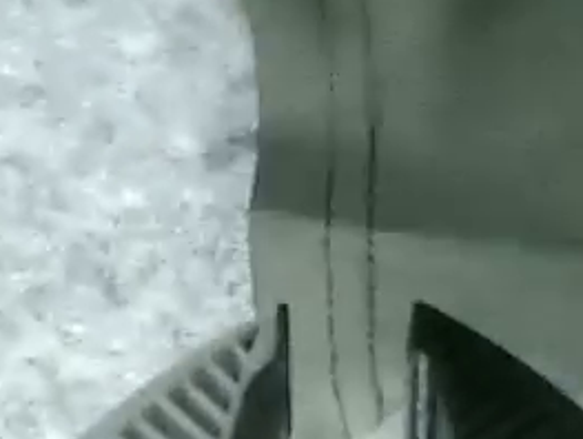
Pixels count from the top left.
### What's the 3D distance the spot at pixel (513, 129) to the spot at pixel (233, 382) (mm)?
Just about 65 millimeters.

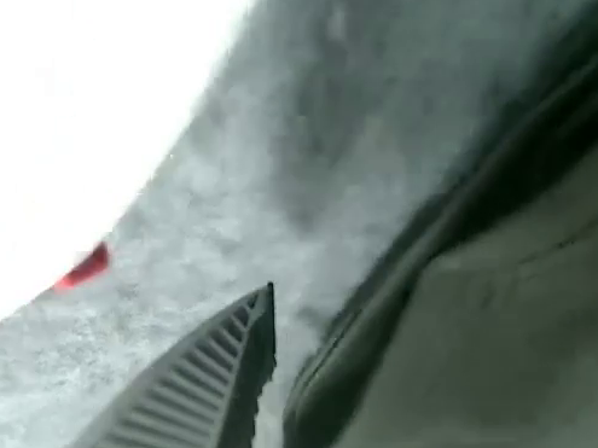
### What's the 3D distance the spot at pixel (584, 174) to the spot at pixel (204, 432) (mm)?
Just about 93 millimeters.

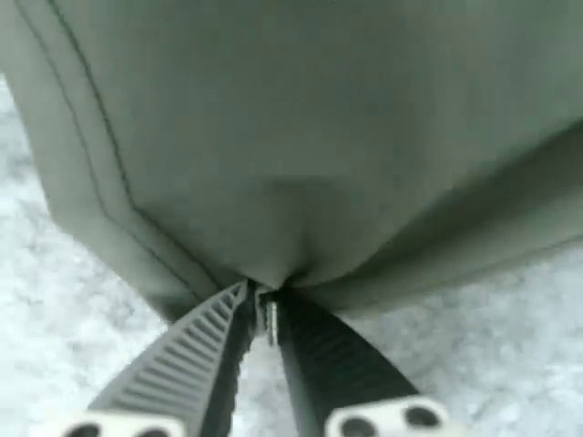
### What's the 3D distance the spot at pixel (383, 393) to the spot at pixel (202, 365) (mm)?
Just about 38 millimeters.

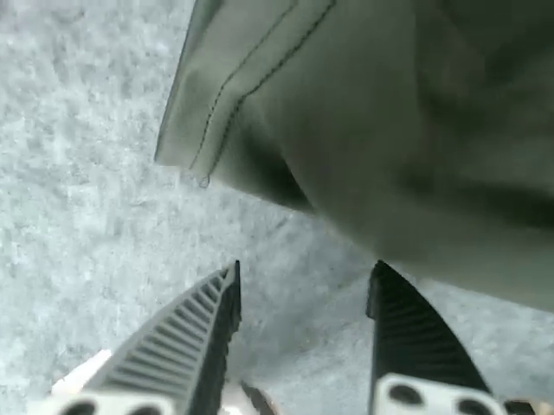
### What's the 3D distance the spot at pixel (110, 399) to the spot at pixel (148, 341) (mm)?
Just about 17 millimeters.

